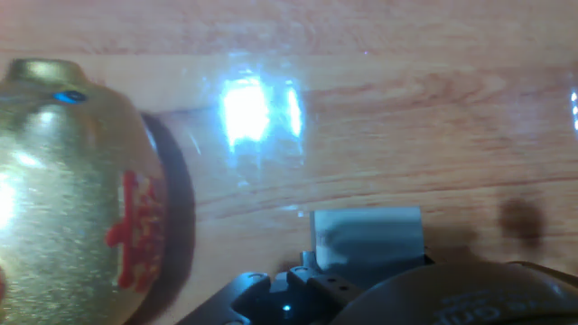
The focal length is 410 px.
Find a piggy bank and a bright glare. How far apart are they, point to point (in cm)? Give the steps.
Piggy bank: pixel (83, 199), depth ≈ 18.1 cm
Bright glare: pixel (246, 109), depth ≈ 28.5 cm
Offset in the image plane ≈ 8.0 cm
Depth offset = 28.5 - 18.1 = 10.4 cm
Total distance = sqrt(offset in the image plane^2 + depth offset^2) = sqrt(8.0^2 + 10.4^2) = 13.1 cm
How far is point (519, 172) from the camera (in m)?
0.282
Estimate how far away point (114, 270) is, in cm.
19.1
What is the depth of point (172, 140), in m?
0.285
